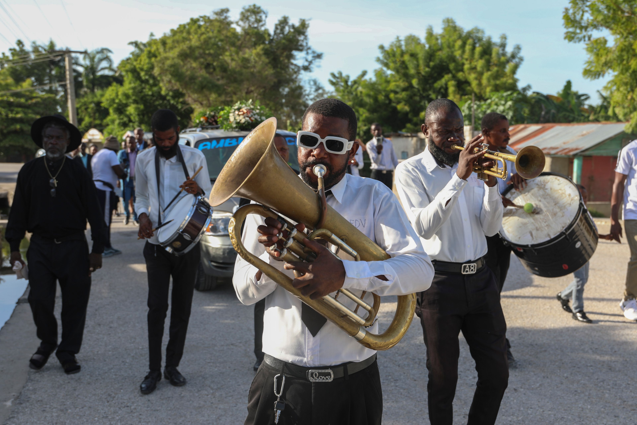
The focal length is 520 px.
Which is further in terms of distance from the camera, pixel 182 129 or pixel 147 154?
pixel 182 129

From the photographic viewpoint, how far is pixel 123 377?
14.0ft

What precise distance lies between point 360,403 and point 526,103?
101 feet

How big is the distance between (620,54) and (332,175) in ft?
40.9

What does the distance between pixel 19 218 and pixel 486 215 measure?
3794 millimetres

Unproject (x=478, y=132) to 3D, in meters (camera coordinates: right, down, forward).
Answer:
(8.25, -4.14, 26.91)

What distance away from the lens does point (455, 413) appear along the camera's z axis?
145 inches

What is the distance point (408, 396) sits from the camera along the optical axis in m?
3.92

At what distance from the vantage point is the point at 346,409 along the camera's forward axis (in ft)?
6.55

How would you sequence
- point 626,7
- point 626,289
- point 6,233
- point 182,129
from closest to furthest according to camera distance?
point 6,233 < point 626,289 < point 626,7 < point 182,129

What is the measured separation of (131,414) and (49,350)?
50.9 inches

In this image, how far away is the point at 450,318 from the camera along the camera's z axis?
293 cm

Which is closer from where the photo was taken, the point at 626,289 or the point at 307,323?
the point at 307,323

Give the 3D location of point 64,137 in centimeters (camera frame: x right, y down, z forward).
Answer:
(-222, -66, 456)

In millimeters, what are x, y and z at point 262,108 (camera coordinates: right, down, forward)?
(-921, -1702, 8523)

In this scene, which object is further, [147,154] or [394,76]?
[394,76]

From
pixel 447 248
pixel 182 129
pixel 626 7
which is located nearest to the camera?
pixel 447 248

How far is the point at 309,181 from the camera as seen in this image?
2.03 m

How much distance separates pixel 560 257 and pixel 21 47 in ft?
210

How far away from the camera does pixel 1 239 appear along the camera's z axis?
863 cm

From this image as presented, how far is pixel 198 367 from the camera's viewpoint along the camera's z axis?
4504mm

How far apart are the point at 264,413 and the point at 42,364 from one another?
326cm

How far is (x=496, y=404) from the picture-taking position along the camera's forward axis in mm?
2881
